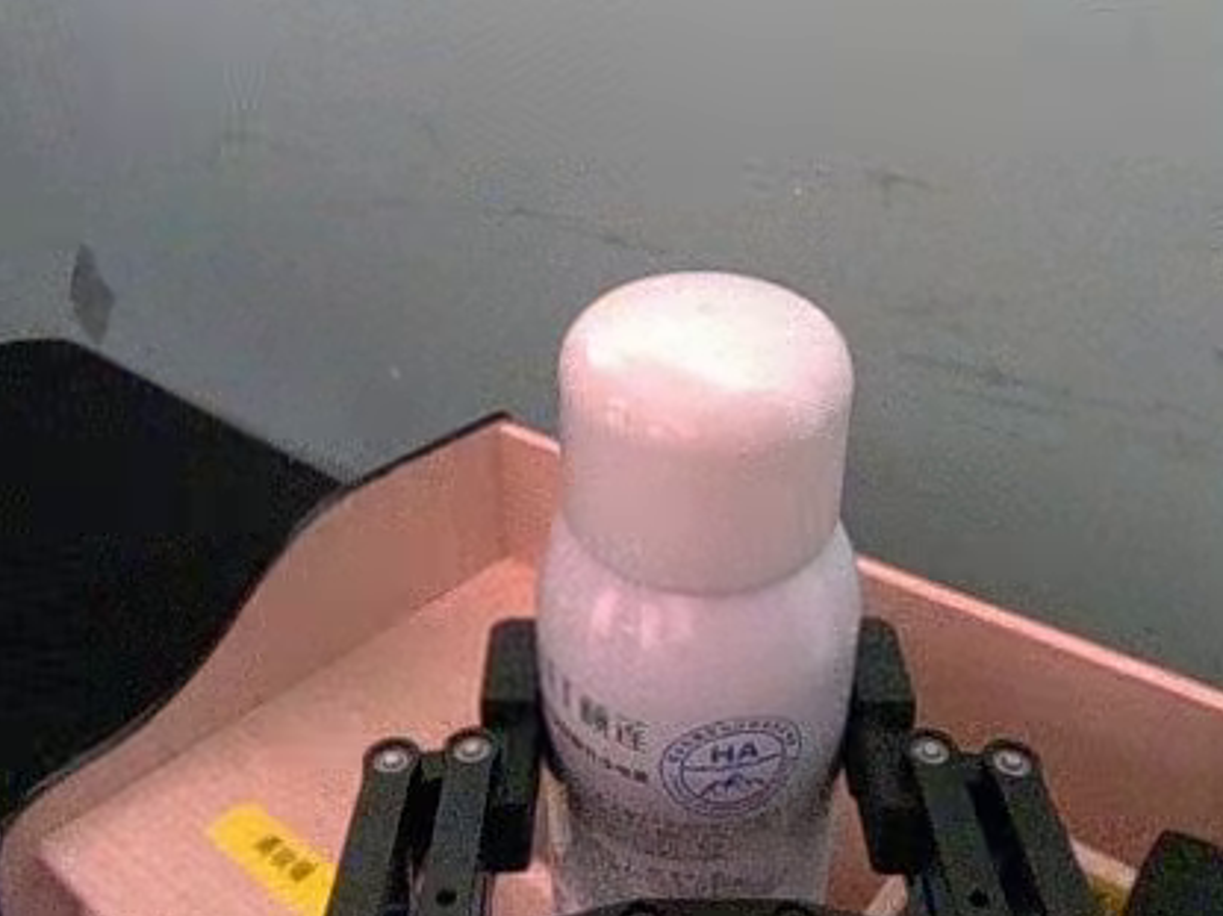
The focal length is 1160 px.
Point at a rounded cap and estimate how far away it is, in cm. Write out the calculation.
Position in the image: (708, 384)
Endpoints: (705, 275), (705, 590)
Apparent size = 590 - 275 = 315 px
True size ≈ 3.5 cm
Distance = focal length · true size / apparent size = 1160 · 3.5 / 315 = 12.9 cm
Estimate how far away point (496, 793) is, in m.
0.134
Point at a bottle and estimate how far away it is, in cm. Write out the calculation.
Position in the image: (699, 590)
Endpoints: (539, 596), (860, 584)
Apparent size = √((860 - 539)² + (596 - 584)²) = 321 px
True size ≈ 3.8 cm
Distance = focal length · true size / apparent size = 1160 · 3.8 / 321 = 13.7 cm
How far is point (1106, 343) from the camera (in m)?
0.344
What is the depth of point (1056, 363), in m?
0.356
